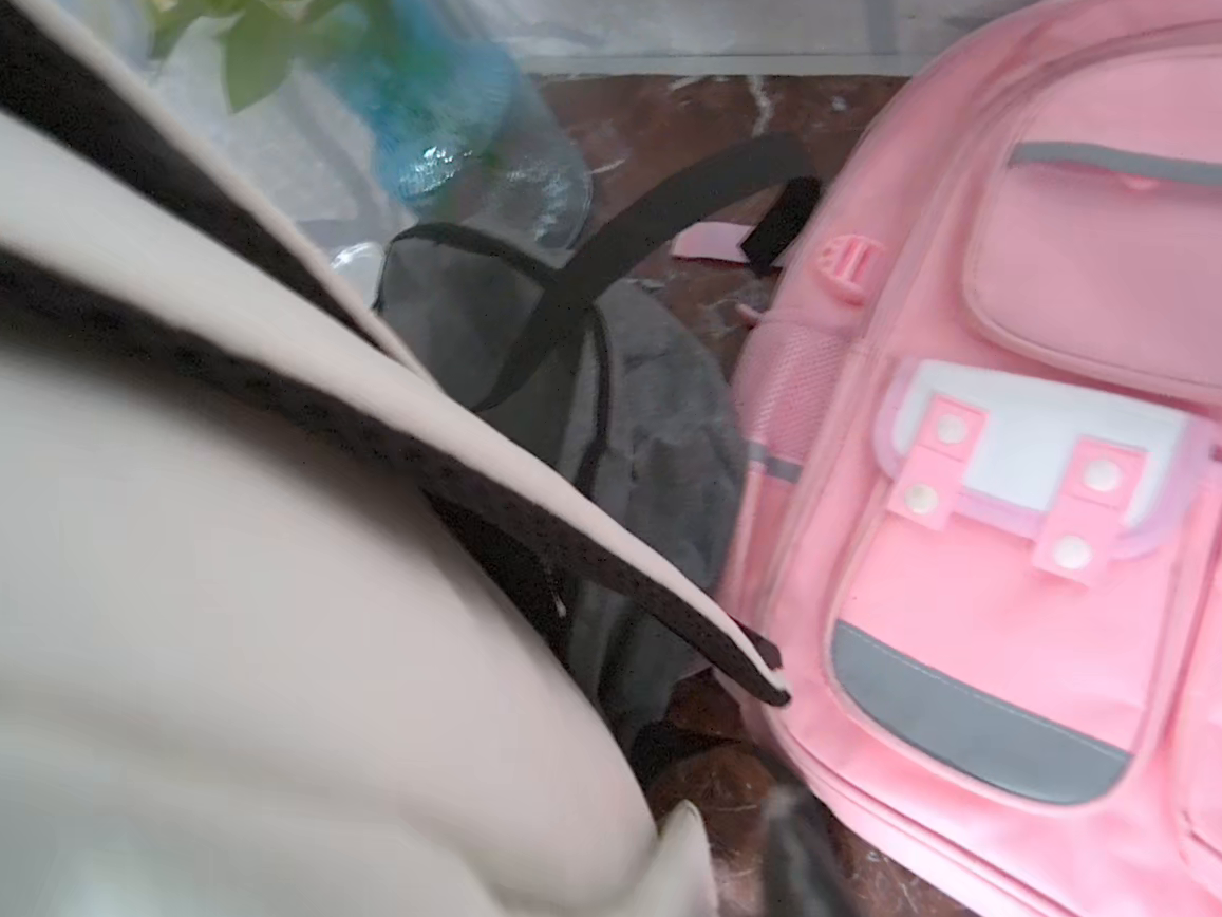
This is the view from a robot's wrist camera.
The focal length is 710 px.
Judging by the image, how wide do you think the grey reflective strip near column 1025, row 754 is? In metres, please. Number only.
0.03
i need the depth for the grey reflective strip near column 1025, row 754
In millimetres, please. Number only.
266
